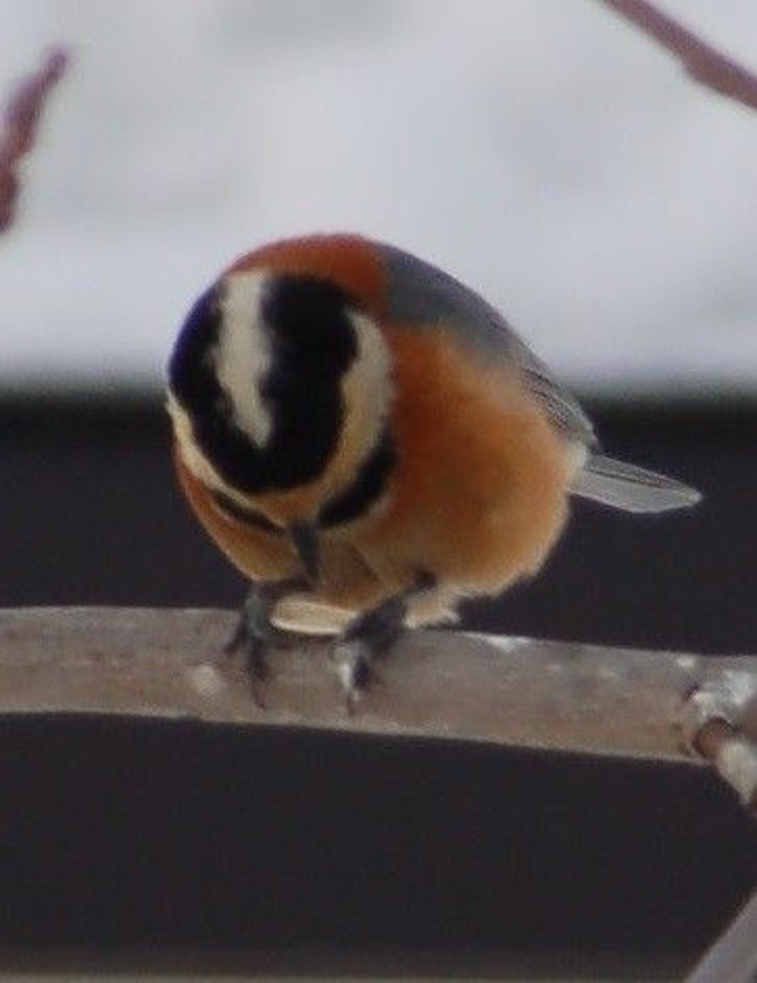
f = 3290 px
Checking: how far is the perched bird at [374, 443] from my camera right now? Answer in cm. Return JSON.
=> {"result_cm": 50.5}
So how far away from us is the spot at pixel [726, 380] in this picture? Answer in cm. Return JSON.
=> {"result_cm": 63.6}
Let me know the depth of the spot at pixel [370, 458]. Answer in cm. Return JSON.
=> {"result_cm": 50.4}
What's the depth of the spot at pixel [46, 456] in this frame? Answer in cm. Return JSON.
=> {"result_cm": 62.8}
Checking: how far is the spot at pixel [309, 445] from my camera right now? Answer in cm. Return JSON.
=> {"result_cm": 48.0}
